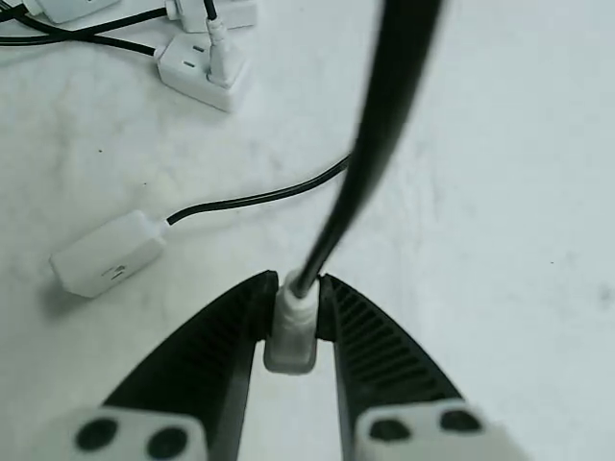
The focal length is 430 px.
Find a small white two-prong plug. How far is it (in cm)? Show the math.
Pixel: (291, 331)
Edge pixels: (272, 320), (316, 324)
Size in the image = √((316 - 272)² + (324 - 320)²) = 44 px
True size ≈ 1.3 cm
Depth = focal length · true size / size in the image = 430 · 1.3 / 44 = 12.7 cm
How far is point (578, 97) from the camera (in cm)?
28.2
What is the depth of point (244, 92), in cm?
25.6
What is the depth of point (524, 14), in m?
0.30
